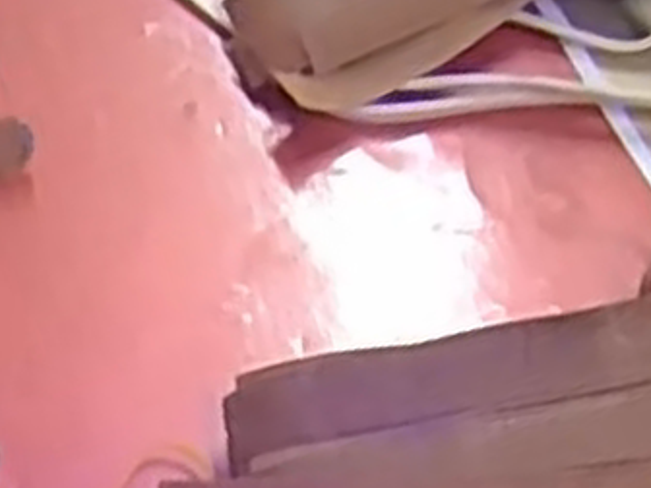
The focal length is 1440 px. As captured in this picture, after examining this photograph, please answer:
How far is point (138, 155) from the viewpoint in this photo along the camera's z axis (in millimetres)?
445

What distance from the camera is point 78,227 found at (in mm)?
429

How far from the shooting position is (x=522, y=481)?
35.2 cm

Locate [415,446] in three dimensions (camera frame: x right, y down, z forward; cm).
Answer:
(2.2, 5.0, 35.8)

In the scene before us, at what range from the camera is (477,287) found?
423mm

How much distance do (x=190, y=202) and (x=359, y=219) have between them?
0.168ft

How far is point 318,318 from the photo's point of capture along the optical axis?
0.414 m

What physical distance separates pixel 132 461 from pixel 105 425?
0.047ft

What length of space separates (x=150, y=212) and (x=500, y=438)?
0.443 ft

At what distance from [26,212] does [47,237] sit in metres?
0.012

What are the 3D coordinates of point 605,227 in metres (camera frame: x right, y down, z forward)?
(0.085, -0.005, 0.436)

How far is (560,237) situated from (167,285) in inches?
4.67

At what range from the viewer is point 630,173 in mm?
450

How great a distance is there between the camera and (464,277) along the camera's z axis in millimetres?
424

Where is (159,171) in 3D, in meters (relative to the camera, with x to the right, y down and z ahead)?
(-0.051, -0.022, 0.442)

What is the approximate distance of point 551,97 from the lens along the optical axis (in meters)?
0.452

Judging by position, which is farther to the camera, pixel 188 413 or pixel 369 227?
pixel 369 227

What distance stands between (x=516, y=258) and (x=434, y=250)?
0.024 metres

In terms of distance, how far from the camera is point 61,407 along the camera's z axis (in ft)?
1.294

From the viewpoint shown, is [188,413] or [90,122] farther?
[90,122]
